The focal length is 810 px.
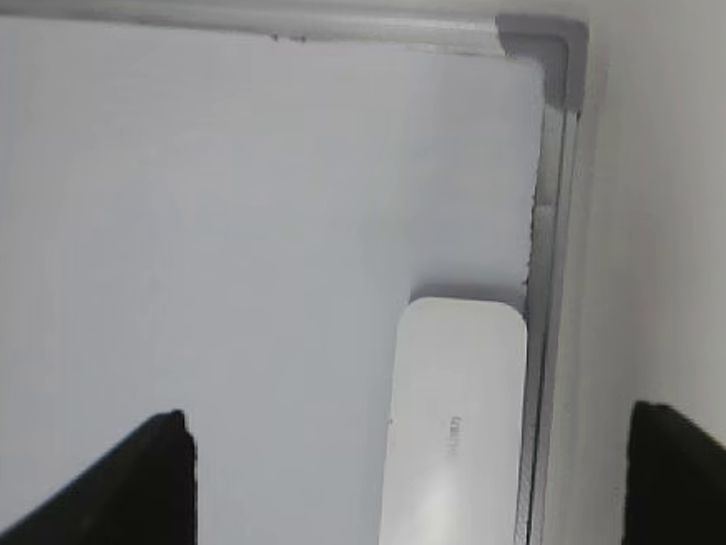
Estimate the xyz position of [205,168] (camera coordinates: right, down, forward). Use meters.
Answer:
(-0.080, -0.053, 0.422)

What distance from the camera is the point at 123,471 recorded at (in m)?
0.098

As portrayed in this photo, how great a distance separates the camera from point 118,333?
42.2 cm

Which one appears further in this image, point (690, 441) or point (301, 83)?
point (301, 83)

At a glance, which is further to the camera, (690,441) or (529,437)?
(529,437)

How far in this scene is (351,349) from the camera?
0.403 metres

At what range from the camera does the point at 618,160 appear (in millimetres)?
393

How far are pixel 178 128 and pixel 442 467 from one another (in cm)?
21.7

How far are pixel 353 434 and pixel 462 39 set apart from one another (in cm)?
20.5

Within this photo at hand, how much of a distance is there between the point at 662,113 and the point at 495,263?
10.9 centimetres

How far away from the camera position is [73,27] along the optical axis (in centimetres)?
44.2

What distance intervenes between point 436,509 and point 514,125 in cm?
19.1

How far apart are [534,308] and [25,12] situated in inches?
12.09

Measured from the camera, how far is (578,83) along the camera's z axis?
0.400 metres

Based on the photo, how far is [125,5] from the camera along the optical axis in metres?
0.439

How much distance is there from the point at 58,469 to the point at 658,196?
326 millimetres

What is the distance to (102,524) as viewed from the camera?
8.8 centimetres

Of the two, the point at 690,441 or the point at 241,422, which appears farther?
the point at 241,422

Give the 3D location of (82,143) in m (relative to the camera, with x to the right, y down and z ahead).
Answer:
(-0.144, -0.066, 0.433)

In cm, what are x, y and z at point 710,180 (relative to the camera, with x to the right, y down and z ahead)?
(16.7, -4.4, 38.6)

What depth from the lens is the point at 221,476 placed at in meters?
0.407
